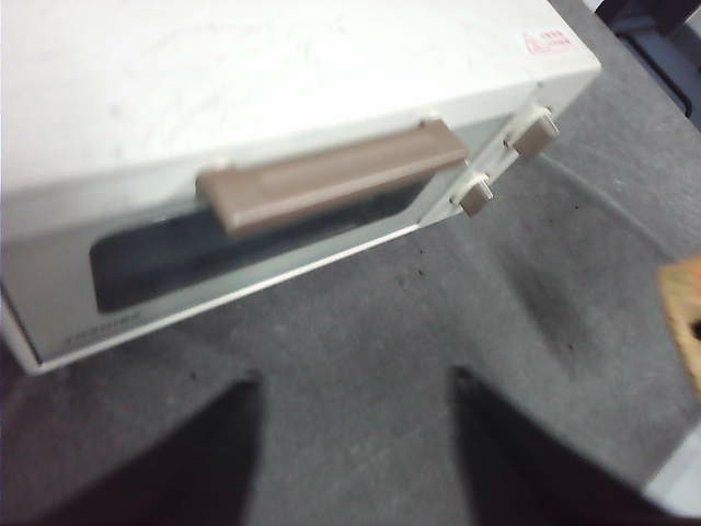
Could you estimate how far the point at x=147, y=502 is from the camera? about 9.1 centimetres
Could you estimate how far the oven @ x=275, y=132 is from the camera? about 19.9 centimetres
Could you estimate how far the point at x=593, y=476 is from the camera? about 8.4 centimetres
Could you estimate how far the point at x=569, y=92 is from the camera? about 33.2 centimetres
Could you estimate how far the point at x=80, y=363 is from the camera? about 31.9 centimetres
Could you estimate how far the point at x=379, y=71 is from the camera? about 23.9 centimetres
